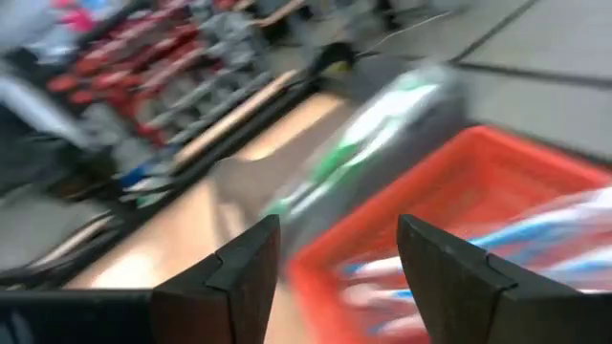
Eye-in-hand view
(1) Tell me the sideways distance I'd have to cover to line up with the orange bin @ (x=535, y=182).
Solution: Approximately 4.5 inches right.
(2) Say the depth of the orange bin @ (x=535, y=182).
Solution: 6.7 inches, roughly.
